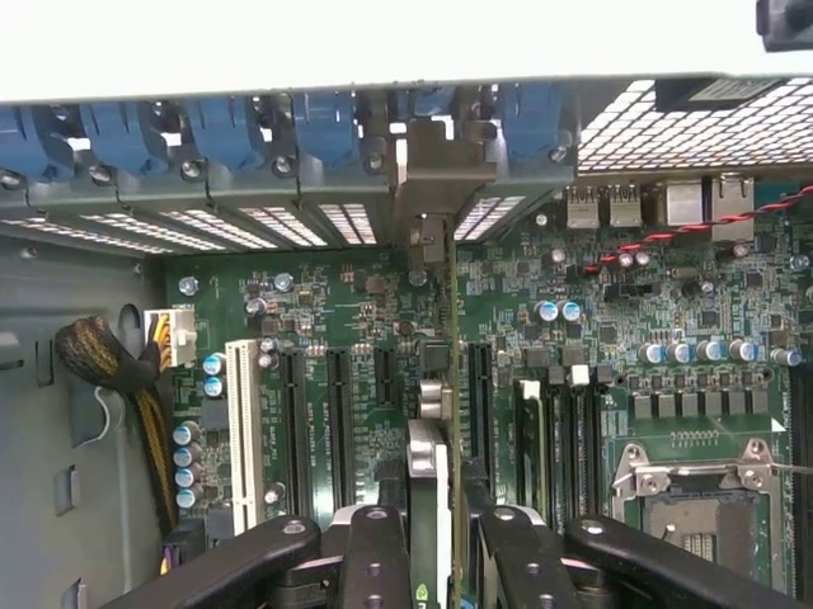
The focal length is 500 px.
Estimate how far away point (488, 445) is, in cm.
21.7
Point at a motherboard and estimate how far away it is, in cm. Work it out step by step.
Location: (625, 387)
Endpoints: (196, 361), (793, 403)
Size in the image = sqrt((793 - 196)^2 + (403 - 361)^2) = 598 px
True size: about 26.6 cm
Distance = focal length * true size / size in the image = 500 * 26.6 / 598 = 22.2 cm
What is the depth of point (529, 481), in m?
0.218
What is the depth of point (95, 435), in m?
0.174
